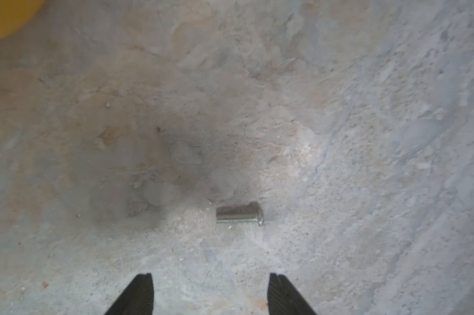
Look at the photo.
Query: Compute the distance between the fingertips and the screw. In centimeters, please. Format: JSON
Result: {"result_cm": 3.0}
